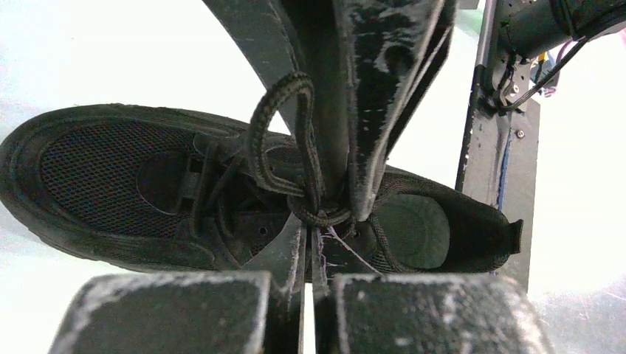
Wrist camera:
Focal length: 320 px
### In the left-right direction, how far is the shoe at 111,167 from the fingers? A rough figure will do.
9 cm left

